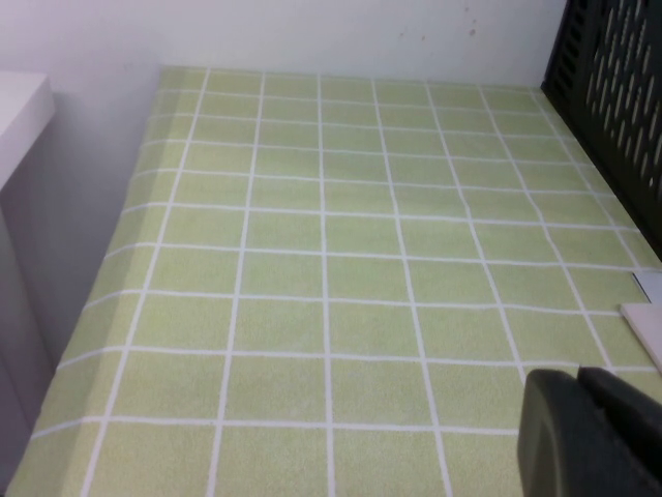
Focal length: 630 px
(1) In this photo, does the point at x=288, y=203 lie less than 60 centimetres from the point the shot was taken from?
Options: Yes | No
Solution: Yes
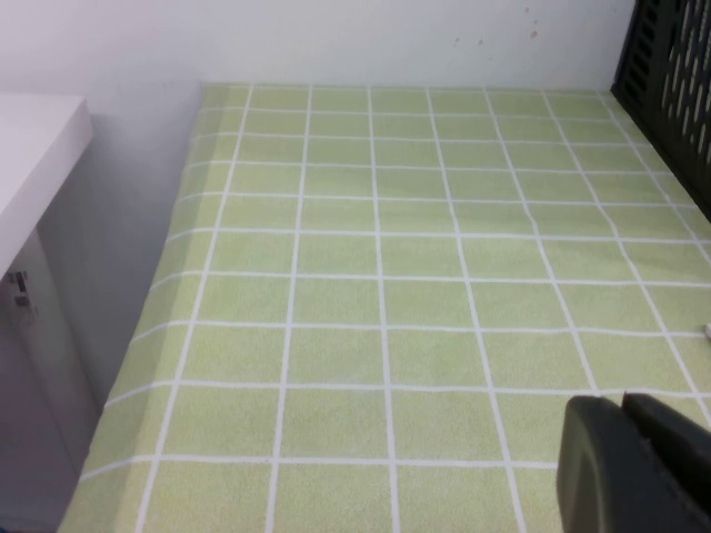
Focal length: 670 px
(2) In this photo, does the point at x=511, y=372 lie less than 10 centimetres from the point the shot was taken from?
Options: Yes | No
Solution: No
